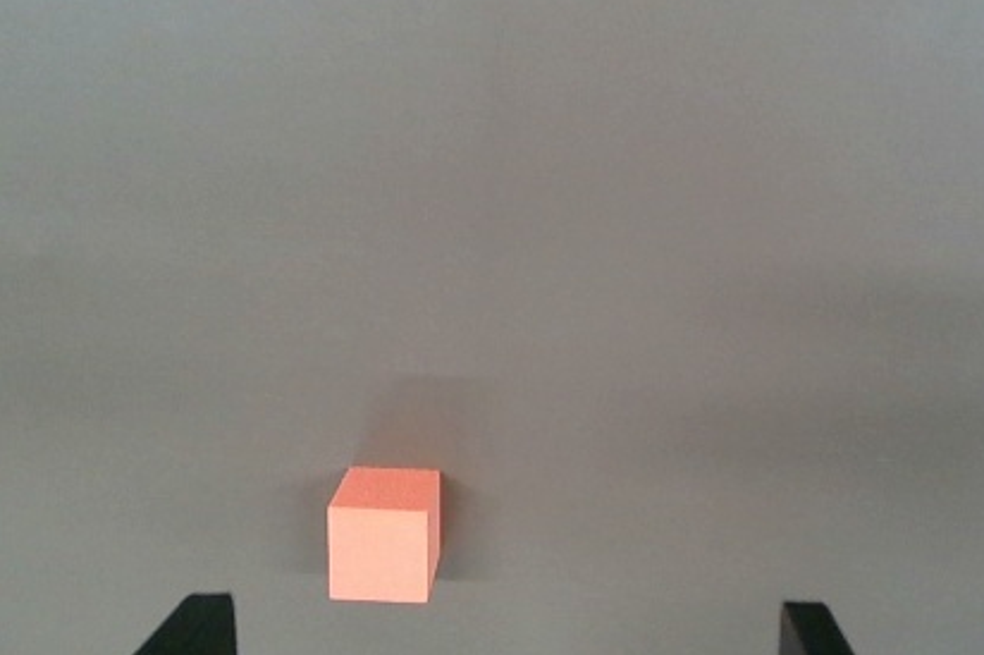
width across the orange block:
0.069 metres
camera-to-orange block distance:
0.564 metres
